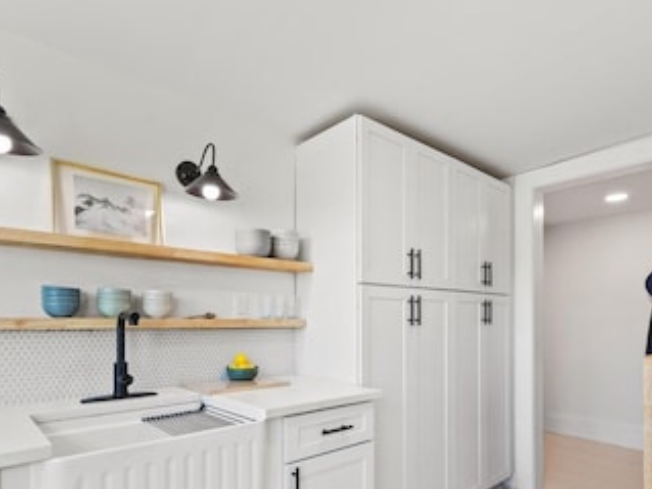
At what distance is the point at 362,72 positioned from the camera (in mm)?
1963

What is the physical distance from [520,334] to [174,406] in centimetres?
245

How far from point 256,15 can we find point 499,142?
165 cm

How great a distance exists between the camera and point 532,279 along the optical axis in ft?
9.66

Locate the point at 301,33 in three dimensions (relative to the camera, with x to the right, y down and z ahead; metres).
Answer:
(-0.10, -0.76, 1.73)

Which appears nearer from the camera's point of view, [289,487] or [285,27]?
[289,487]

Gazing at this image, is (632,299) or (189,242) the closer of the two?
(189,242)

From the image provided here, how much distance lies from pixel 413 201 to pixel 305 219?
61 cm

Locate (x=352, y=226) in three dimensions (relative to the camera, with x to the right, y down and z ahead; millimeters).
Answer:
(125, -56, 2099)

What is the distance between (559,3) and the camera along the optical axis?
5.23 feet

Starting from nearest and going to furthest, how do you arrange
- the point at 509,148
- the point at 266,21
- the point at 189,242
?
the point at 266,21 < the point at 189,242 < the point at 509,148

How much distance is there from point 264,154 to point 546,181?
1939 millimetres

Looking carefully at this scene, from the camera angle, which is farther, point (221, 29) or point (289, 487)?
point (221, 29)

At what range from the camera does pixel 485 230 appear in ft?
9.29

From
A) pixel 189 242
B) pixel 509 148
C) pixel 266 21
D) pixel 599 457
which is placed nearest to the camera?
pixel 266 21

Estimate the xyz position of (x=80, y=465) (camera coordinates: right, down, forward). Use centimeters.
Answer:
(-62, 56, 93)

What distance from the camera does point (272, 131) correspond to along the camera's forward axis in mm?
2429

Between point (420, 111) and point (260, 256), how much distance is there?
1.11m

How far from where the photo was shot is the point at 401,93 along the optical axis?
2.12 meters

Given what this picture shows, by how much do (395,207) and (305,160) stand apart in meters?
0.58

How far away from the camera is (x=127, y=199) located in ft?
6.04

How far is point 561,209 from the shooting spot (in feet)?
13.4

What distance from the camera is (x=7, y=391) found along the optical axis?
1.41 metres
